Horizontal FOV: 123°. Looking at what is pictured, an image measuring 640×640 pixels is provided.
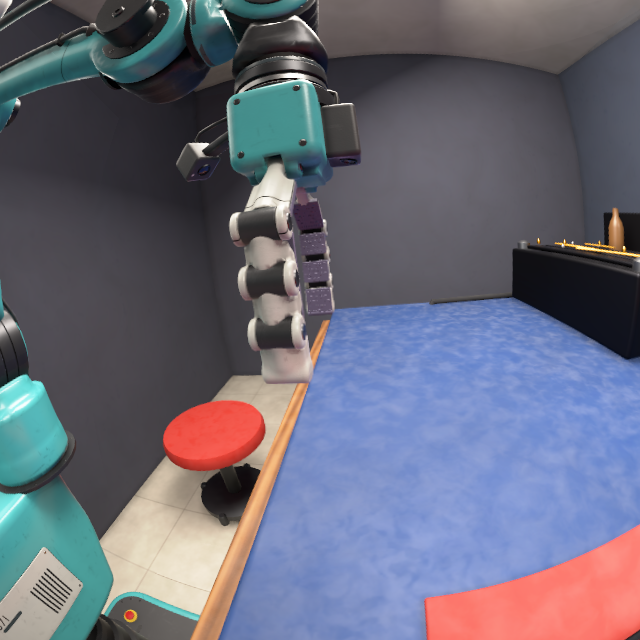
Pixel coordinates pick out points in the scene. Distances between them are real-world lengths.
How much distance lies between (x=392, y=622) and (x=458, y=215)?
2386mm

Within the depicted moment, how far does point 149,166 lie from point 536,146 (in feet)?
9.79

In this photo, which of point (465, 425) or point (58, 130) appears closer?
point (465, 425)

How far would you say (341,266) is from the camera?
2280 millimetres

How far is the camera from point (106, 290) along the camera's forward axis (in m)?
1.25

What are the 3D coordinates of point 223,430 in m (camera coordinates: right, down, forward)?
(-0.394, 0.451, 1.116)

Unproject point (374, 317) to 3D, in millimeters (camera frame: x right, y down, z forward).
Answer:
(235, -11, 1272)

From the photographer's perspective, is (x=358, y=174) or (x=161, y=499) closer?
(x=161, y=499)

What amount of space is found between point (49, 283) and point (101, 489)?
0.99 metres

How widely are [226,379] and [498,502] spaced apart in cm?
251.5

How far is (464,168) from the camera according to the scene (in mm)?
1923

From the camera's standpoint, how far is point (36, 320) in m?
0.82

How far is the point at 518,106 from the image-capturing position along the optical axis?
5.448ft

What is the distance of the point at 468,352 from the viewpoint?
2.646 feet

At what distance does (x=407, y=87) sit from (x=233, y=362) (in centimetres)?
282.2

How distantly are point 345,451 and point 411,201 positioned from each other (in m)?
2.04

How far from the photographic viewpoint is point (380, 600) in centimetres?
21.8

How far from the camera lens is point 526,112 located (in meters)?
1.66

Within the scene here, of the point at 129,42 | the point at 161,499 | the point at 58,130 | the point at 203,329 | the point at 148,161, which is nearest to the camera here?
the point at 129,42

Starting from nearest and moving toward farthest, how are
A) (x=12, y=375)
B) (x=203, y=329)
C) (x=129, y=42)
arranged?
(x=129, y=42) → (x=12, y=375) → (x=203, y=329)

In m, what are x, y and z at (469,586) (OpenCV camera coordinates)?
(0.167, 0.298, 0.207)

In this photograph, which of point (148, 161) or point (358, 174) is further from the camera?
point (358, 174)

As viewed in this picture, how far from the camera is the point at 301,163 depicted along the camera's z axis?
14.5 centimetres
